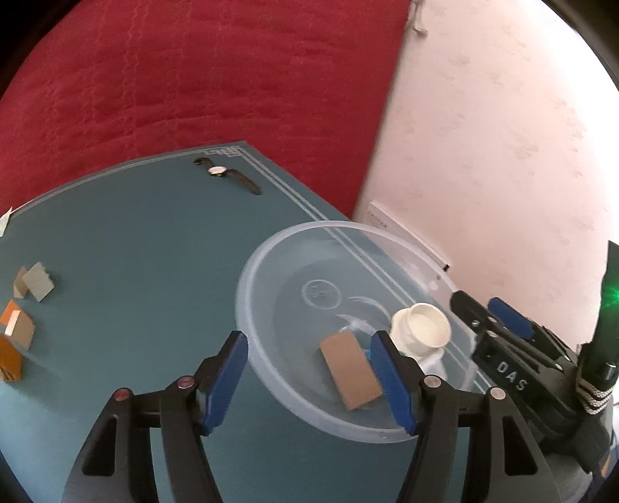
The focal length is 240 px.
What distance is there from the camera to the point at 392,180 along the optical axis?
0.807 meters

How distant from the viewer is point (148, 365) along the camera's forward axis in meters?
0.142

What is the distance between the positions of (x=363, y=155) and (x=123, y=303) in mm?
858

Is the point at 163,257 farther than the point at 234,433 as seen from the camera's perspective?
Yes

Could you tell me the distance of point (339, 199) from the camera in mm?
881

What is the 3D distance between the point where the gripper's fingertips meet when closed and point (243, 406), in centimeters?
7.6

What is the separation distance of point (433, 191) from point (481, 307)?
68.1 cm

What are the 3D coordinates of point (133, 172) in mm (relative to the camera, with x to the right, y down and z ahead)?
(-339, -191, 335)

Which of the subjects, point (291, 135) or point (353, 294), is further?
point (291, 135)

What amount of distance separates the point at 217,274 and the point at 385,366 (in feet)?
0.599

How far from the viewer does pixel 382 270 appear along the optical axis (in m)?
0.277

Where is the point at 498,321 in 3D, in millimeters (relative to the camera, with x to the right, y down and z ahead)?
(127, 33, 123)

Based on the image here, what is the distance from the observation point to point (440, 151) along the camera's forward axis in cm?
61.2

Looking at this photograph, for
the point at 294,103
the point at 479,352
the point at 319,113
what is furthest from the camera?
the point at 319,113

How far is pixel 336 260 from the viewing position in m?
0.268

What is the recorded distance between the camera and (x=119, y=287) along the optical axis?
0.590 ft

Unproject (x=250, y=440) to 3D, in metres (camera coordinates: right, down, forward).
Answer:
(-0.040, 0.112, 0.127)

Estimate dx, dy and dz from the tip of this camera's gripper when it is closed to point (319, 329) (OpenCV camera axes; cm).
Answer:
(0.8, 1.4, 7.1)

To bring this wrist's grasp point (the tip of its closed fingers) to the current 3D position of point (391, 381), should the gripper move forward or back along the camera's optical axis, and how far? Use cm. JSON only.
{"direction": "back", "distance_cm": 4.8}

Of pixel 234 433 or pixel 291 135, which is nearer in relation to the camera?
pixel 234 433

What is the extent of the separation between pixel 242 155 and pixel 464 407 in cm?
52.5

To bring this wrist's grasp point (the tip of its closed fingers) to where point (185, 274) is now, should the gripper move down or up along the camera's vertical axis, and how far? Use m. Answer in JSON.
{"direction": "up", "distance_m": 0.033}

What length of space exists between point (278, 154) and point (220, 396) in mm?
652

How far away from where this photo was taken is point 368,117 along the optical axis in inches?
26.59

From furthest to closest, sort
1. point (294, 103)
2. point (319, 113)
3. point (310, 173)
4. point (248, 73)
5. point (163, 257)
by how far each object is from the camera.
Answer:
point (310, 173) > point (319, 113) > point (294, 103) > point (248, 73) > point (163, 257)

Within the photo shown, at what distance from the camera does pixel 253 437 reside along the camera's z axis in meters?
0.129

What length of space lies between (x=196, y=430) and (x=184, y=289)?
171mm
